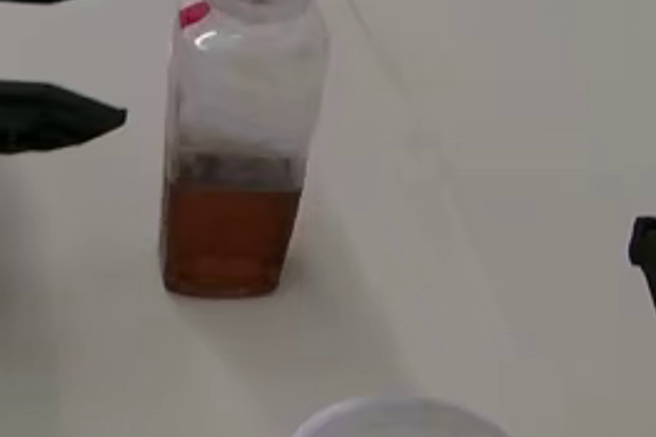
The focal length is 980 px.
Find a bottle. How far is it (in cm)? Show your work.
Location: (250, 51)
Edges: (171, 106), (314, 122)
Span in pixels = √((314 − 171)² + (122 − 106)²) = 144 px
True span ≈ 5.3 cm
Depth = focal length × true span ÷ span in pixels = 980 × 5.3 ÷ 144 = 36.1 cm
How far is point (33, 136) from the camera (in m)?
0.329
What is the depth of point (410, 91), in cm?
55.0
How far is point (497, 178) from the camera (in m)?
0.504
